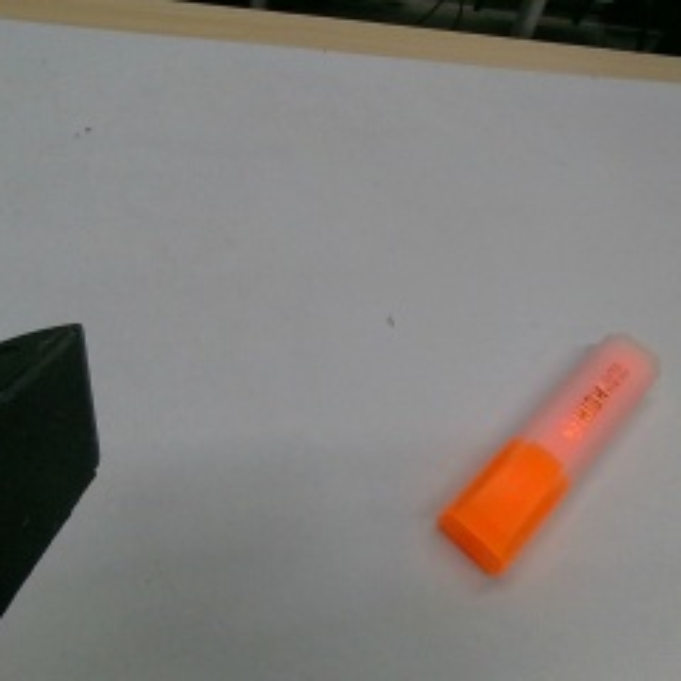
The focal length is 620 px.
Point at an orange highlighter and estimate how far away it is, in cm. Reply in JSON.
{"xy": [495, 515], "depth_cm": 18.7}
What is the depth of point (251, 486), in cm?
18.9
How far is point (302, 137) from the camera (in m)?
0.316
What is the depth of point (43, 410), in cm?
7.6
